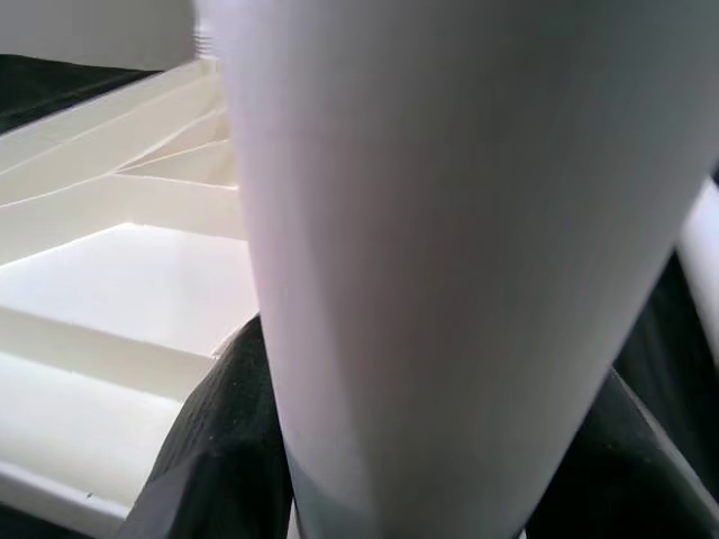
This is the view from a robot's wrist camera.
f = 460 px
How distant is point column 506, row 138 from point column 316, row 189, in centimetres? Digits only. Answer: 2.0
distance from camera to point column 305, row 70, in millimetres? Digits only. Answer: 44
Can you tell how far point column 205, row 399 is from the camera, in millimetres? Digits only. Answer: 61
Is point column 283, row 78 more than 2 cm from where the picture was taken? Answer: Yes
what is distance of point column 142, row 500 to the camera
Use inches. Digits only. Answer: 2.2
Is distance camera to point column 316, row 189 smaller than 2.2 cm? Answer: No
